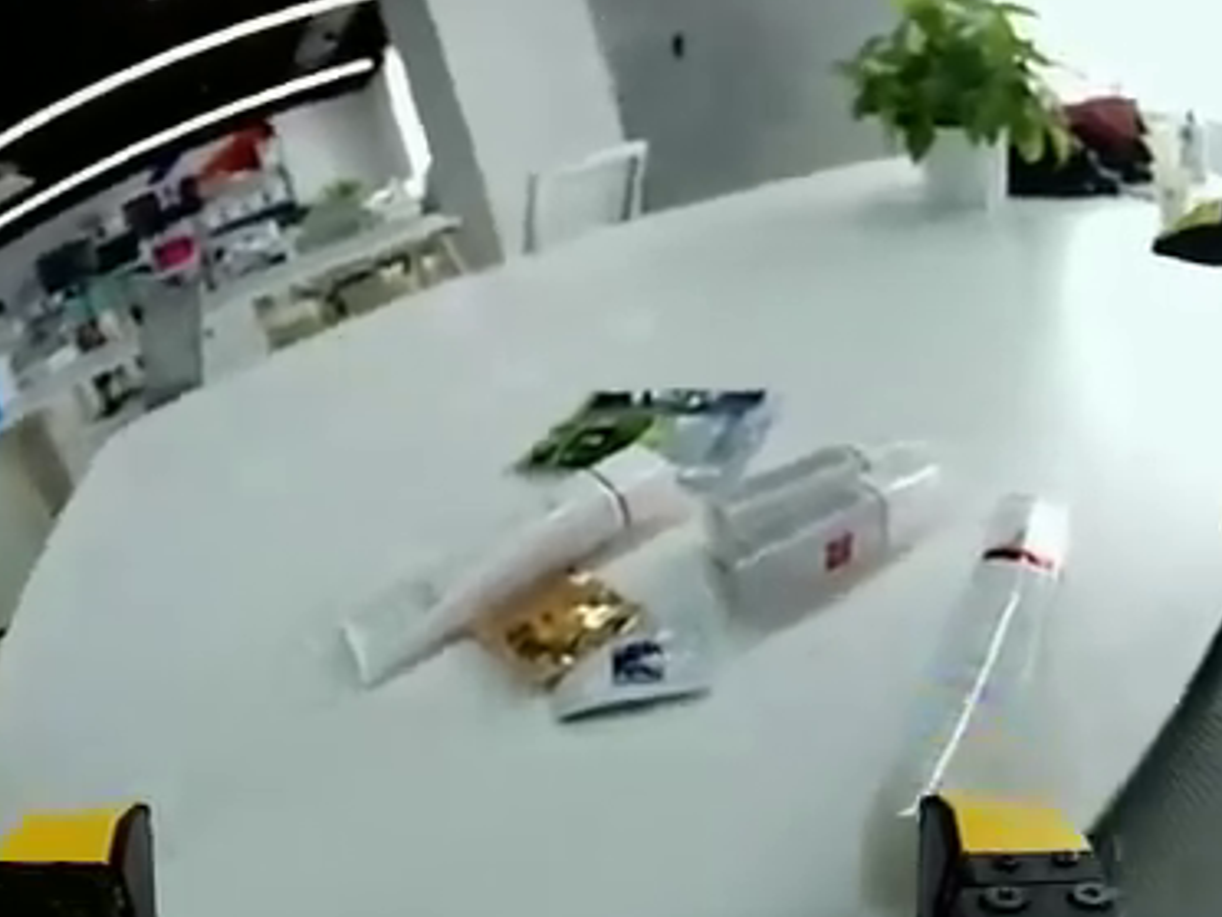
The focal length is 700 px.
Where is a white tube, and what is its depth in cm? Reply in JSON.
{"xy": [629, 491], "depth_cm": 35.5}
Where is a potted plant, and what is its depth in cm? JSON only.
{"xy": [950, 80], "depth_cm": 67.6}
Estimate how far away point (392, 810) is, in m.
0.25
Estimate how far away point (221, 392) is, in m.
0.97
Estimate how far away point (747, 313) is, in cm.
61.0
